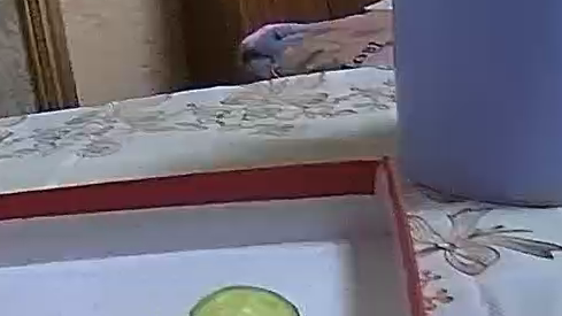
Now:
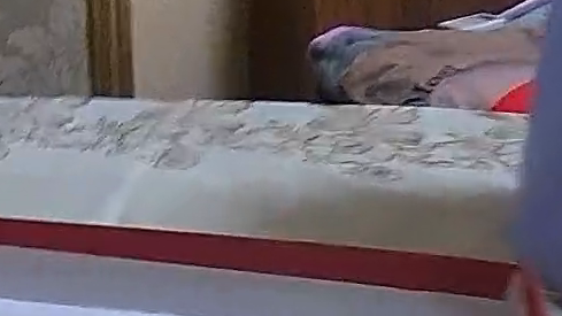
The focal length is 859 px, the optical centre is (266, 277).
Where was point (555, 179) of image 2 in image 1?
[424, 96]
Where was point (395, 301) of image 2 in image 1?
[280, 211]
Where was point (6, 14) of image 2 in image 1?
out of view
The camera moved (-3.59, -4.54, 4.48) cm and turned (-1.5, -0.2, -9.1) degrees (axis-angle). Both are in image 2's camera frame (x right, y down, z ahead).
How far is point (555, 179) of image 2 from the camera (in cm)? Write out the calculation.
Same point in image 1: (424, 96)
Lens distortion: too large to triangulate
Depth by eye ~ 36.6 cm
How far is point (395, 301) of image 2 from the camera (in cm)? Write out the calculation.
Same point in image 1: (280, 211)
Lens distortion: small
With the camera's turn undone = (280, 211) rotated by (1.5, 0.2, 9.1) degrees = (295, 192)
Shift in y = 192 - 301 = -109 px
Pixels from centre = 192 - 277 = -85 px
Depth = (focal length * move down - pixels from centre * move ahead) / shift = (859 * (-4.54) - (-85) * 4.48) / (-109) = (-3899.86 - (-380.8)) / (-109) = -3519.06 / (-109) = 32.3 cm
